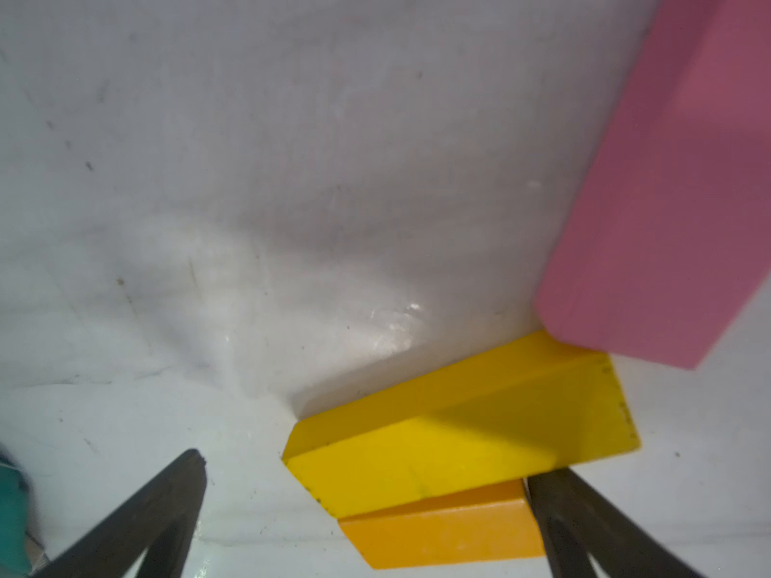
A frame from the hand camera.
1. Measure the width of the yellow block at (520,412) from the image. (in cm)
3 cm
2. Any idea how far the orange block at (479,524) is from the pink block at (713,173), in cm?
10 cm
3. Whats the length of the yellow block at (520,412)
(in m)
0.09 m
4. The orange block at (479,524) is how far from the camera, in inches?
4 in
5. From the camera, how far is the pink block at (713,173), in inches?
2 in
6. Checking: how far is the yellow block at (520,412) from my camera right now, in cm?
8 cm
